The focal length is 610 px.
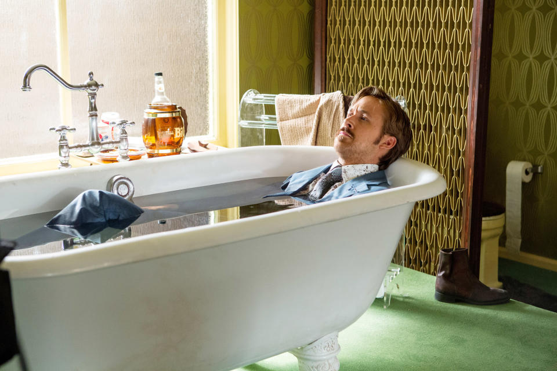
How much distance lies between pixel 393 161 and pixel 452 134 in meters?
0.70

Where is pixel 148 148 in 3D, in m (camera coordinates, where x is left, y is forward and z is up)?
(0.52, 2.43, 0.15)

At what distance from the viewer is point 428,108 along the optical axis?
2771mm

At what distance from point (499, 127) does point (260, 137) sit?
1.29 m

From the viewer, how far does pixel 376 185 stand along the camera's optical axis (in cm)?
198

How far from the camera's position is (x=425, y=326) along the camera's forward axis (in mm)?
2250

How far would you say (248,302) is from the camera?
1448 mm

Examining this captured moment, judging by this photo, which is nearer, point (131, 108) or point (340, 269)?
point (340, 269)

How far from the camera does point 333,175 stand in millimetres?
2129

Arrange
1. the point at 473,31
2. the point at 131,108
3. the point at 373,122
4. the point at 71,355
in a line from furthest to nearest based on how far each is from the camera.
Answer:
1. the point at 131,108
2. the point at 473,31
3. the point at 373,122
4. the point at 71,355

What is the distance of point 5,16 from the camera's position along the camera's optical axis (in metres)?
2.56

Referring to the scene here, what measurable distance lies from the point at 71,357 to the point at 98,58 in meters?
1.95

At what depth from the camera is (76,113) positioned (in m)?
2.83

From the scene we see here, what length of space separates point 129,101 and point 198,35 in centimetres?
56

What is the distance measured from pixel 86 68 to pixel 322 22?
4.18 ft

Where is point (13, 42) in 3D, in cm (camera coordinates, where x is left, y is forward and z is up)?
(114, 261, 61)

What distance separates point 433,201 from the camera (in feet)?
9.14

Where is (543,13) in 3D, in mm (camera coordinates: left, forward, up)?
(-1278, 2930, 830)

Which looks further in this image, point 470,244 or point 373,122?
point 470,244

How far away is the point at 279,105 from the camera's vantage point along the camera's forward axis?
2.71 m

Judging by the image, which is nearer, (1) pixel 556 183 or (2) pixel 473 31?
(2) pixel 473 31

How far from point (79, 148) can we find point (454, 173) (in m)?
1.58

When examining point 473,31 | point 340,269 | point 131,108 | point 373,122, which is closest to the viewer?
point 340,269
